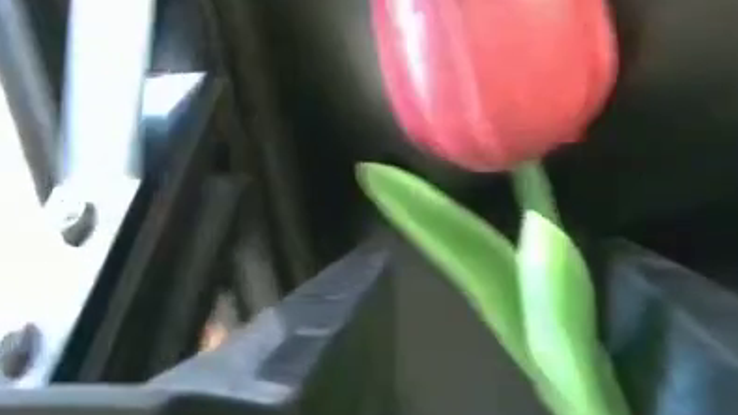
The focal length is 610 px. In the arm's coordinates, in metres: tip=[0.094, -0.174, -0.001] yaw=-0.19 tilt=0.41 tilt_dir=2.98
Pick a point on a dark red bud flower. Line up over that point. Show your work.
Dark red bud flower: at (490, 10)
Going straight down, the gripper lands at: (498, 261)
Offset right in the picture ≈ 0.002 m
Offset up in the picture ≈ 0.045 m
Picture right, in the arm's axes = (cos(yaw), sin(yaw)) = (cos(-0.19), sin(-0.19)) = (0.982, -0.189)
Picture up, in the arm's axes = (-sin(yaw), cos(yaw)) = (0.189, 0.982)
Move = offset right × picture right + offset up × picture up = 0.002 × (0.982, -0.189) + 0.045 × (0.189, 0.982) = (0.010, 0.044) m
Target = tip + move = (0.094, -0.174) + (0.010, 0.044) = (0.104, -0.130) m
Distance to move = √(0.010² + 0.044²) = 0.045 m
Lined up before moving (within 0.02 m)? 0.045 ≥ 0.02, so no
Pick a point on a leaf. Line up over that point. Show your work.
Leaf: at (447, 234)
Going straight down, the gripper lands at: (498, 261)
Offset right in the picture ≈ -0.010 m
Offset up in the picture ≈ 0.003 m
Picture right, in the arm's axes = (cos(yaw), sin(yaw)) = (cos(-0.19), sin(-0.19)) = (0.982, -0.189)
Picture up, in the arm's axes = (-sin(yaw), cos(yaw)) = (0.189, 0.982)
Move = offset right × picture right + offset up × picture up = -0.010 × (0.982, -0.189) + 0.003 × (0.189, 0.982) = (-0.009, 0.005) m
Target = tip + move = (0.094, -0.174) + (-0.009, 0.005) = (0.085, -0.169) m
Distance to move = √((-0.009)² + 0.005²) = 0.010 m
Lined up before moving (within 0.02 m)? 0.010 < 0.02, so yes
